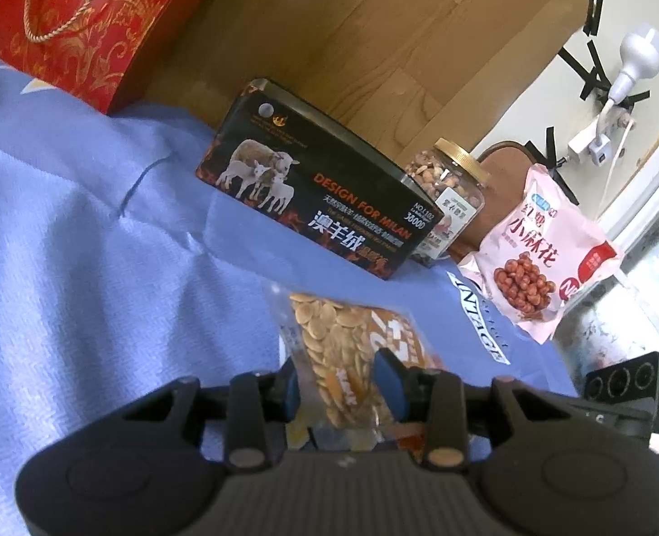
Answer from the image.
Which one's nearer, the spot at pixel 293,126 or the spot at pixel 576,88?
Closer: the spot at pixel 293,126

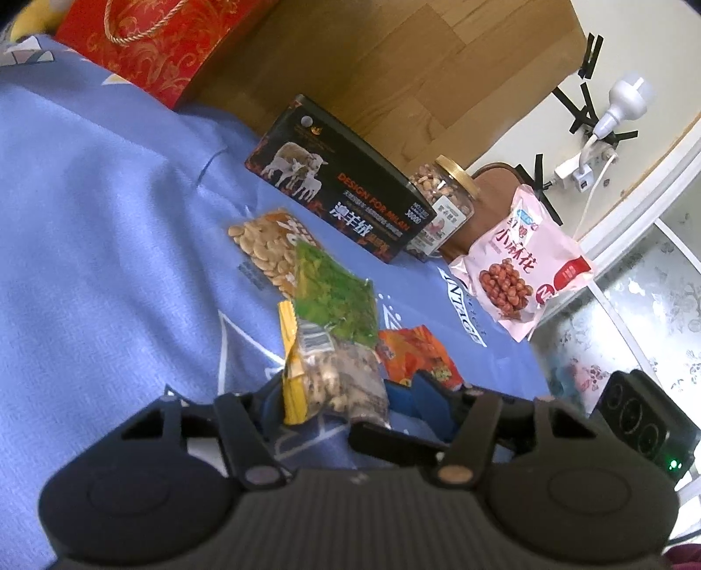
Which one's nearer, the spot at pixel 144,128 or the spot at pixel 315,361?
Closer: the spot at pixel 315,361

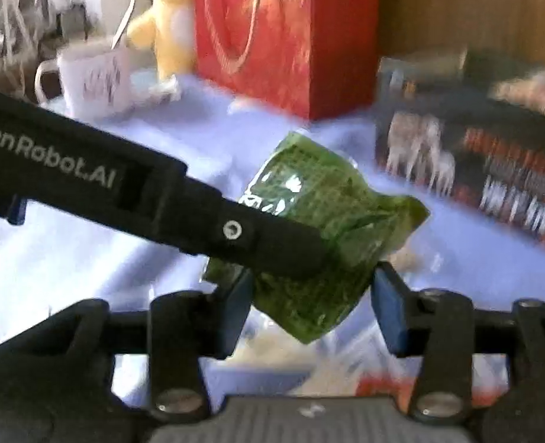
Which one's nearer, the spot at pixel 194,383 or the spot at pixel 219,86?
Closer: the spot at pixel 194,383

